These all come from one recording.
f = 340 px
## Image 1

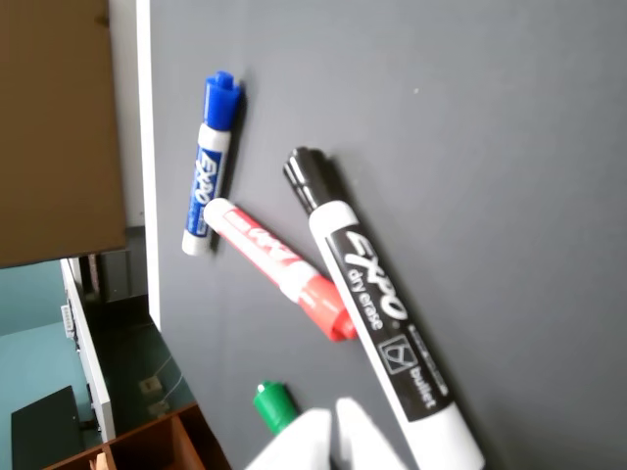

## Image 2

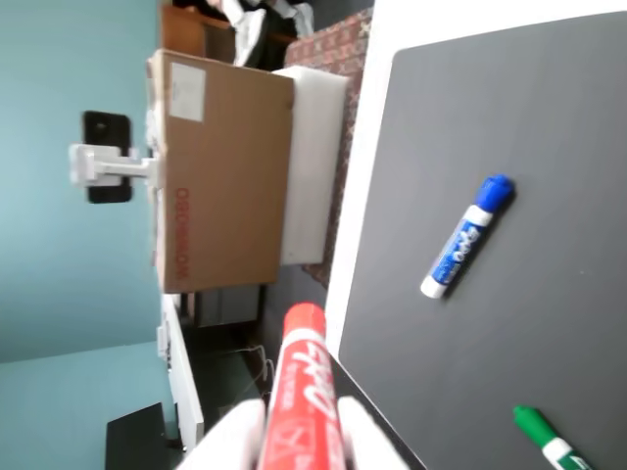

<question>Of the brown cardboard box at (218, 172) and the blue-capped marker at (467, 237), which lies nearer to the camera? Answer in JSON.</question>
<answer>{"value": "blue-capped marker"}</answer>
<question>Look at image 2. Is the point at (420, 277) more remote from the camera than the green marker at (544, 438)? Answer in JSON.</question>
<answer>{"value": true}</answer>
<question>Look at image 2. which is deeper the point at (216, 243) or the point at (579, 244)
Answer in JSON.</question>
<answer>{"value": "point at (216, 243)"}</answer>
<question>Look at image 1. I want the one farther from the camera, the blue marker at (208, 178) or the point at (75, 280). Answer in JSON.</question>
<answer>{"value": "point at (75, 280)"}</answer>
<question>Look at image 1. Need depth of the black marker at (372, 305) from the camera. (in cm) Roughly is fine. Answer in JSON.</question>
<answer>{"value_cm": 10}</answer>
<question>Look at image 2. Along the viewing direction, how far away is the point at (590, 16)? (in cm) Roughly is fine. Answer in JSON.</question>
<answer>{"value_cm": 21}</answer>
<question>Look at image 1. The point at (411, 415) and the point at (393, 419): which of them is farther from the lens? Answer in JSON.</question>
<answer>{"value": "point at (393, 419)"}</answer>
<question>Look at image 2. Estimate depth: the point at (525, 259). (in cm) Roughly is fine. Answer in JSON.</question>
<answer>{"value_cm": 26}</answer>
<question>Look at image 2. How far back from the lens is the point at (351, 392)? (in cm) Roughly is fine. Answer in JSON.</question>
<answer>{"value_cm": 180}</answer>
